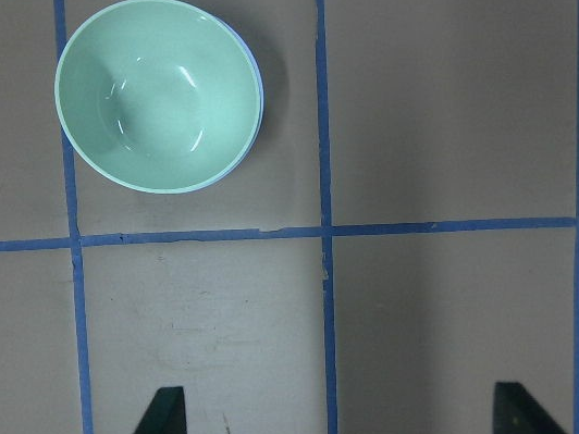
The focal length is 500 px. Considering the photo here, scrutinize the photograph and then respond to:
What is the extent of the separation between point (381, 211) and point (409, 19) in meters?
0.181

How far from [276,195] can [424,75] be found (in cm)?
17.9

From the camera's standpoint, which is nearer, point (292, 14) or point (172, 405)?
point (172, 405)

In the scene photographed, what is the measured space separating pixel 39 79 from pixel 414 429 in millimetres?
494

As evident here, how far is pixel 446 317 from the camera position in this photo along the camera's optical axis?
487mm

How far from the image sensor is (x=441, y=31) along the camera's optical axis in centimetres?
46.7

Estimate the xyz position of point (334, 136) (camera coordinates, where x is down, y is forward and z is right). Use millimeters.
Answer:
(-76, 478, 43)

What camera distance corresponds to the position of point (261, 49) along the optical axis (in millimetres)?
474

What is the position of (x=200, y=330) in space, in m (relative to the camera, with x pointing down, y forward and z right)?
(0.111, 0.495, -0.087)

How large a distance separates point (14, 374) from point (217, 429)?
20.7cm

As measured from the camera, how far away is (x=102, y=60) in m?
0.421

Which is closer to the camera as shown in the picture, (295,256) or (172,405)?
(172,405)

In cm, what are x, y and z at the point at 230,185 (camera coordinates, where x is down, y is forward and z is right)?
(-3.0, 48.4, -5.7)

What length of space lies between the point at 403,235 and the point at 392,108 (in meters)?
0.121

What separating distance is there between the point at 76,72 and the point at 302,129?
0.652 ft

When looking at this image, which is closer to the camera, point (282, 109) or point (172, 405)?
point (172, 405)

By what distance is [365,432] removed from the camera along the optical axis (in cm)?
49.8

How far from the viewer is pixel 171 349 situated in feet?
1.631

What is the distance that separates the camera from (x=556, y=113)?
1.541ft

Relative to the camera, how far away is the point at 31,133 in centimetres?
48.4

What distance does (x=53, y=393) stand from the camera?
1.651ft
